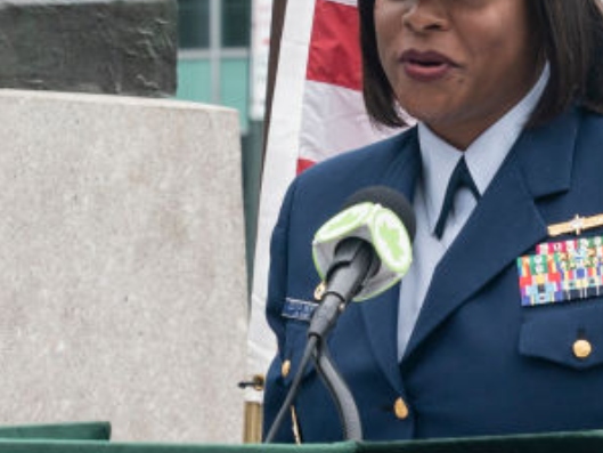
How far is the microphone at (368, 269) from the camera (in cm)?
388.5
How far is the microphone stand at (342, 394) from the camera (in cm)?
380.2
